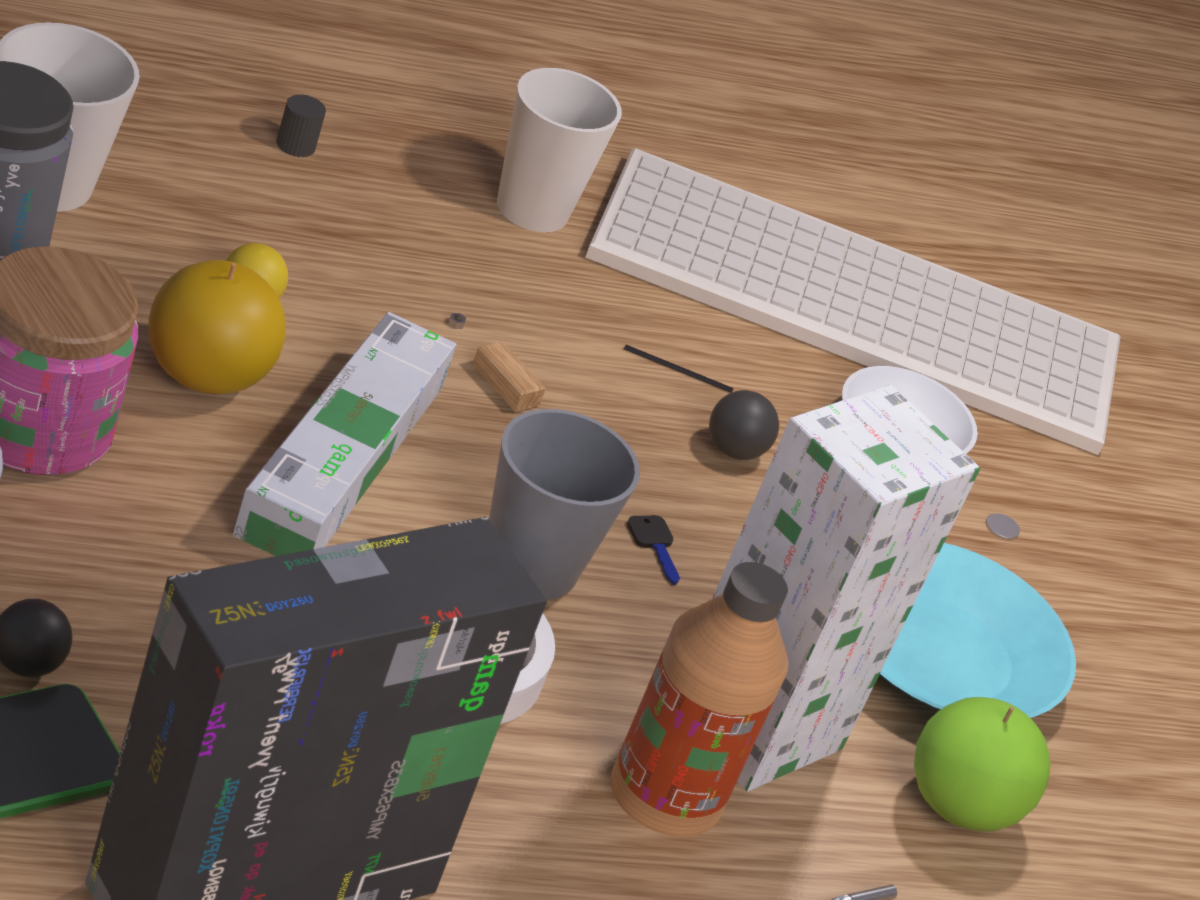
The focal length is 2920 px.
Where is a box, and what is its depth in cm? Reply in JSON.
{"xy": [344, 439], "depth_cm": 164.1}
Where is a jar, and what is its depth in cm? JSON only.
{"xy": [62, 358], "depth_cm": 154.6}
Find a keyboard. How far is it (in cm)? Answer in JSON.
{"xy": [858, 298], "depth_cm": 193.3}
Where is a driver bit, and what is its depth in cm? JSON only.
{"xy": [678, 368], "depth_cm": 184.1}
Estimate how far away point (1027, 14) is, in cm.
234.3
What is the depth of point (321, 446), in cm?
163.0
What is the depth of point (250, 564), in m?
1.29
